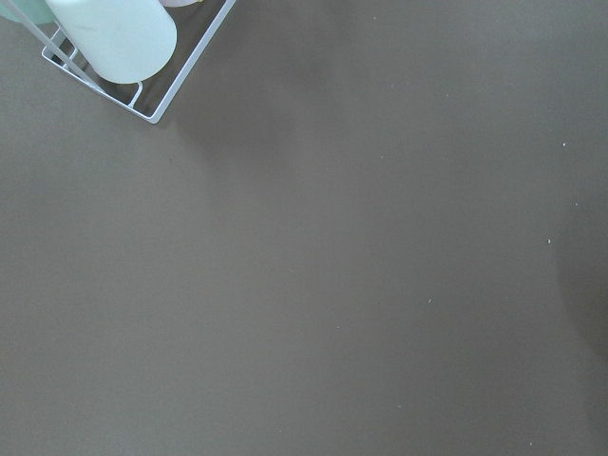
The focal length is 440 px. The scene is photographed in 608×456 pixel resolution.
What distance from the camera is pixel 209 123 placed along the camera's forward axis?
0.442m

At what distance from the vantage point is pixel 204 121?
44.2 cm

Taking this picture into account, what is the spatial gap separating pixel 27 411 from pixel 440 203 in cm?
43.8

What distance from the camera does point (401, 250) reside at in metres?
0.427

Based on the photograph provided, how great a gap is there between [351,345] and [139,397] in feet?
0.670

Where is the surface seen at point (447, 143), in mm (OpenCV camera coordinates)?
(142, -86, 439)

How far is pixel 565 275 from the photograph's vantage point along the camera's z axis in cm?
42.4

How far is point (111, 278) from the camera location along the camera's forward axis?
42.4 centimetres

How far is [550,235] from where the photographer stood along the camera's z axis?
429 millimetres

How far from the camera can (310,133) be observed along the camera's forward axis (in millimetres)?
440

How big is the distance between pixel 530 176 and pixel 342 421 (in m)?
0.298

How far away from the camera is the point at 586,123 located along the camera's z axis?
0.442 metres

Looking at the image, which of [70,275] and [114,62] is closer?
[114,62]

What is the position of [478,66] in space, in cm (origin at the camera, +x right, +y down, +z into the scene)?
(17.6, -16.7, 44.8)

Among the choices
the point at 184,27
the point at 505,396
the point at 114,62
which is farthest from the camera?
the point at 184,27

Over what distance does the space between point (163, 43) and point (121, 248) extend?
19.4cm

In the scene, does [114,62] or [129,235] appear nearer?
[114,62]

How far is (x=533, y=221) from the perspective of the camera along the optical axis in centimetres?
43.0

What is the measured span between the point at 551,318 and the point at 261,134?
1.087ft

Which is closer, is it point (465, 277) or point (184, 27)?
point (465, 277)

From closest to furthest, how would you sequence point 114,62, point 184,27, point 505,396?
point 114,62 < point 505,396 < point 184,27

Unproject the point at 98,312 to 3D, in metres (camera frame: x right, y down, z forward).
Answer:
(-0.196, 0.078, 0.420)

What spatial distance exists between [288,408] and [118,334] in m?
0.175
